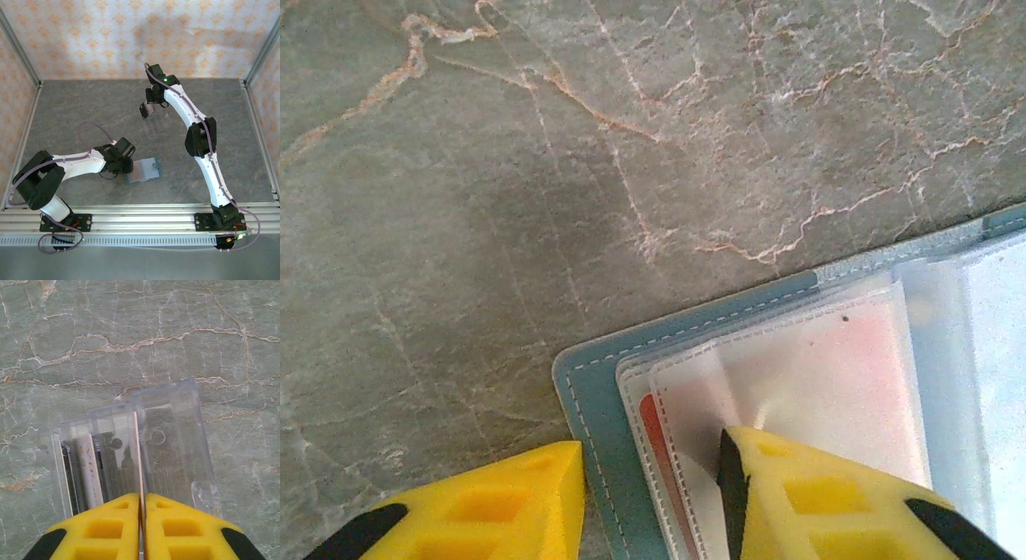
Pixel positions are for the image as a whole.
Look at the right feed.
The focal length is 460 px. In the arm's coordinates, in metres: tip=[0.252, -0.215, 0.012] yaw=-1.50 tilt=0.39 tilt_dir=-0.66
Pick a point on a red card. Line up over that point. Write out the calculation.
Red card: pixel (650, 426)
Going straight down, the gripper lands at: (651, 448)
Error right in the image ≈ -0.001 m
Error up in the image ≈ 0.005 m
Image right, in the arm's axes = (cos(yaw), sin(yaw)) = (cos(-1.50), sin(-1.50)) = (0.071, -0.997)
Image up, in the arm's axes = (-sin(yaw), cos(yaw)) = (0.997, 0.071)
Move = error right × image right + error up × image up = -0.001 × (0.071, -0.997) + 0.005 × (0.997, 0.071) = (0.005, 0.001) m
New position = tip + move = (0.252, -0.215) + (0.005, 0.001) = (0.257, -0.214) m
Distance to move = √(0.005² + 0.001²) = 0.005 m
Already lined up (within 0.02 m)? 0.005 < 0.02, so yes
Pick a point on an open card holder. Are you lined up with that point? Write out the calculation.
Open card holder: pixel (587, 391)
Going straight down, the gripper lands at: (651, 448)
Error right in the image ≈ -0.012 m
Error up in the image ≈ 0.013 m
Image right, in the arm's axes = (cos(yaw), sin(yaw)) = (cos(-1.50), sin(-1.50)) = (0.071, -0.997)
Image up, in the arm's axes = (-sin(yaw), cos(yaw)) = (0.997, 0.071)
Move = error right × image right + error up × image up = -0.012 × (0.071, -0.997) + 0.013 × (0.997, 0.071) = (0.012, 0.013) m
New position = tip + move = (0.252, -0.215) + (0.012, 0.013) = (0.264, -0.202) m
Distance to move = √(0.012² + 0.013²) = 0.018 m
Lined up (within 0.02 m)? 0.018 < 0.02, so yes
